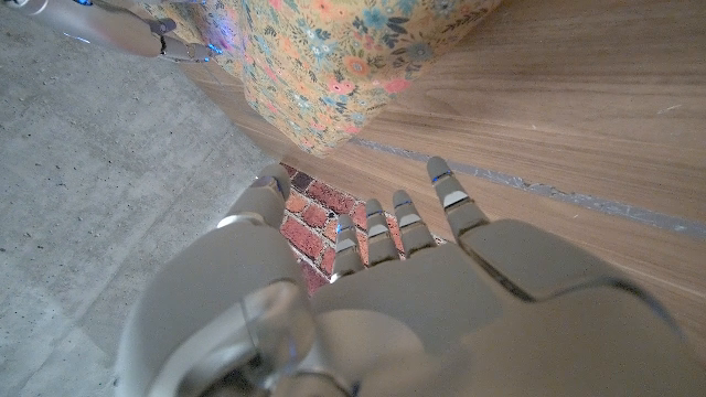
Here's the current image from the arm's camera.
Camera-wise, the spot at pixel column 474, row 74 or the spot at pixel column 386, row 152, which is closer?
The spot at pixel column 474, row 74.
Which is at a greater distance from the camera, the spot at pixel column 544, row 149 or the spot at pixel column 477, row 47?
The spot at pixel column 544, row 149.
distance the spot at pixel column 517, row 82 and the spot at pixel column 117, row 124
88.7 cm.
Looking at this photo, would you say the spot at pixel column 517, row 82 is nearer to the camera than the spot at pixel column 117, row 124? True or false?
True.
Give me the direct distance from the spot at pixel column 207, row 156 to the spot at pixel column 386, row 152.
71.2 cm.
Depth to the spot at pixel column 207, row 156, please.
83.9 cm.
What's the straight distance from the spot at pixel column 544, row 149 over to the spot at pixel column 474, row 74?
8.6 cm.
